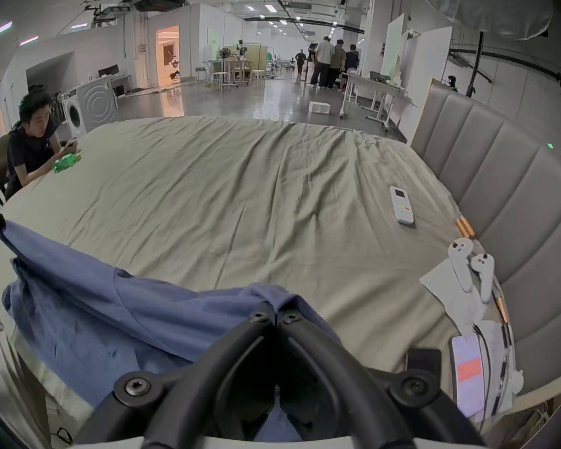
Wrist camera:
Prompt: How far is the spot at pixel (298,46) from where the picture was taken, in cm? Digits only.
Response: 496.8

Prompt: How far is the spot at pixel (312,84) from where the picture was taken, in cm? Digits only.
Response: 516.6

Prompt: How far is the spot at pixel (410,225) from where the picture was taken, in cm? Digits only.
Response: 42.3

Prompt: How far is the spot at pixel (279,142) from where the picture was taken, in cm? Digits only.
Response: 66.6

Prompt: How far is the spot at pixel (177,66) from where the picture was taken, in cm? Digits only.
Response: 511.4

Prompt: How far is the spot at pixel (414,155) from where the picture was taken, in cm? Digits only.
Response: 74.2

